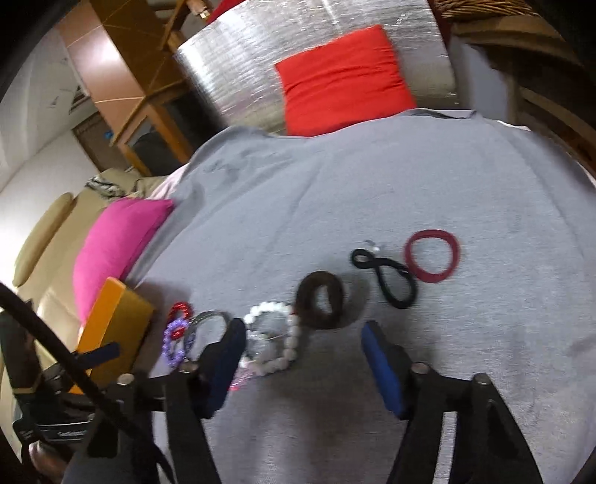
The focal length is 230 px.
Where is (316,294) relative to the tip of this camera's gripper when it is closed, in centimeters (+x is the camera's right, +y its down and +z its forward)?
(1.2, -1.0, 6.1)

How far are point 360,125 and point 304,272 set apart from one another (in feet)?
1.363

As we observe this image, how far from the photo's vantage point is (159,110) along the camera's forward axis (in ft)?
2.128

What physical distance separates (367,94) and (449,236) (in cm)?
53.6

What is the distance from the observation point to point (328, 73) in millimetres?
516

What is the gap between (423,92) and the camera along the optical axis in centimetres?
53.6

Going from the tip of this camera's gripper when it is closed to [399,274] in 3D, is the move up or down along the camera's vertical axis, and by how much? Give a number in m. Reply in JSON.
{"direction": "up", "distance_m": 0.027}

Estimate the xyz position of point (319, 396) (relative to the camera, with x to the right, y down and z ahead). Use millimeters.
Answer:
(12, 91, 137)

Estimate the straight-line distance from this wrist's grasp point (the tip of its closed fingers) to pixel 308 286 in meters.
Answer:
0.062

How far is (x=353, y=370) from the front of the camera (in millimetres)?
140

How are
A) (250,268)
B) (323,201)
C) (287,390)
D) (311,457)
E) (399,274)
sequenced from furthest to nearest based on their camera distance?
(323,201) → (250,268) → (399,274) → (287,390) → (311,457)

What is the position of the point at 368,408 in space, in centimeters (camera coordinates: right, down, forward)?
(4.2, 9.2, 11.9)

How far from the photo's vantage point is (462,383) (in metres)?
0.063

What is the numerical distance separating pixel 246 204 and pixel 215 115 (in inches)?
30.91

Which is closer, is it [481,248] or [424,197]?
[481,248]

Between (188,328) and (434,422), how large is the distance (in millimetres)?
252

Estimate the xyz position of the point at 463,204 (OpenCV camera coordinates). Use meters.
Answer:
(0.162, -0.058, 0.183)

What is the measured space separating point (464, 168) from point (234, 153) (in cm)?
50.7

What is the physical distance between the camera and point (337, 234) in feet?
0.754

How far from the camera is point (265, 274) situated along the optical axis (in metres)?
0.236

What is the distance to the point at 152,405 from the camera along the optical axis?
0.060 metres

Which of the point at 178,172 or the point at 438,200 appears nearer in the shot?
the point at 438,200

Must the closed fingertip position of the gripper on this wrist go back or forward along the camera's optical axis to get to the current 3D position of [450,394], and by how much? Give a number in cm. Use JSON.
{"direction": "back", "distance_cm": 6.9}

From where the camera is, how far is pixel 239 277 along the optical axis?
9.98 inches

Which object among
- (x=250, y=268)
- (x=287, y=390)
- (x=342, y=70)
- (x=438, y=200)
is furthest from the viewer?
(x=342, y=70)

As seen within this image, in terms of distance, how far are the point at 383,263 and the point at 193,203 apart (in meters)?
0.483

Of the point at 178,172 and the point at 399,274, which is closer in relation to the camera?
the point at 399,274
